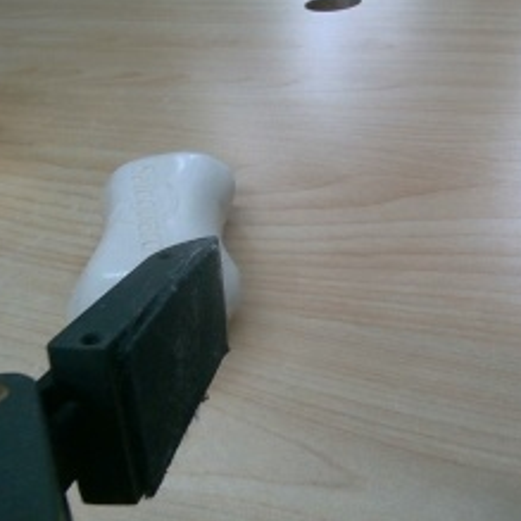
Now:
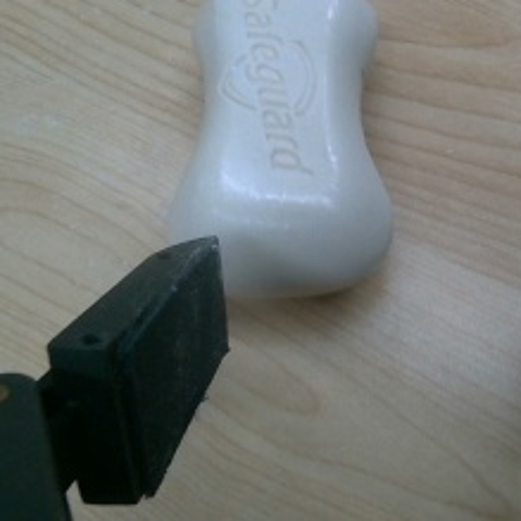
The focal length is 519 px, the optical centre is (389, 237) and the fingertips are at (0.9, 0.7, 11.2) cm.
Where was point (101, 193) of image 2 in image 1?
[23, 325]
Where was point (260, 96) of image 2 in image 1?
[138, 216]
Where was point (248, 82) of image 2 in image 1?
[131, 210]
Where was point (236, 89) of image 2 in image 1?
[122, 215]
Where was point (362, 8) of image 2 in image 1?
[217, 164]
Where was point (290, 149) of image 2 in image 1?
[156, 240]
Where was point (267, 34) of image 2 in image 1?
[146, 185]
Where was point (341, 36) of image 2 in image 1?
[199, 176]
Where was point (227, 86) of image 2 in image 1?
[116, 216]
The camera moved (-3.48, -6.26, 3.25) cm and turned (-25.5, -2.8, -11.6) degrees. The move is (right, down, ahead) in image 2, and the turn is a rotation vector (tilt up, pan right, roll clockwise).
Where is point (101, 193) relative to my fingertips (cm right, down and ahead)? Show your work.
In image 1: (23, 325)
Lens distortion: small
With the camera's turn undone = (23, 325) rotated by (25.5, 2.8, 11.6) degrees = (54, 15)
Disparity in y = 15 - 193 = -178 px
Pixels from centre = 15 - 237 = -222 px
Depth = (focal length * move down - pixels from centre * move ahead) / disparity = (519 * (-6.26) - (-222) * 3.25) / (-178) = (-3248.94 - (-721.5)) / (-178) = -2527.44 / (-178) = 14.2 cm
Right of the camera = (x - centre x) * depth / focal length = (101 - 389) * 14.2 / 519 = -7.9 cm
Down from the camera = (y - centre y) * depth / focal length = (193 - 237) * 14.2 / 519 = -1.2 cm
From the fingertips = (right, down, depth) - fingertips = (-7.9, -1.2, 14.2) - (0.9, 0.7, 11.2) = (-8.8, -1.9, 3.0) cm
Would closing now pinch that exact spot? no
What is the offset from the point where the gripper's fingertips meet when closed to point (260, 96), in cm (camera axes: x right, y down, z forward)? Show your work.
In image 1: (138, 216)
Lens distortion: small
With the camera's turn undone = (138, 216) rotated by (25.5, 2.8, 11.6) degrees = (169, -90)
Disparity in y = -90 - 96 = -186 px
Pixels from centre = -90 - 237 = -327 px
Depth = (focal length * move down - pixels from centre * move ahead) / disparity = (519 * (-6.26) - (-327) * 3.25) / (-186) = (-3248.94 - (-1062.75)) / (-186) = -2186.19 / (-186) = 11.8 cm
Right of the camera = (x - centre x) * depth / focal length = (260 - 389) * 11.8 / 519 = -2.9 cm
Down from the camera = (y - centre y) * depth / focal length = (96 - 237) * 11.8 / 519 = -3.2 cm
From the fingertips = (right, down, depth) - fingertips = (-2.9, -3.2, 11.8) - (0.9, 0.7, 11.2) = (-3.8, -3.9, 0.6) cm
Would closing now pinch that exact spot? no
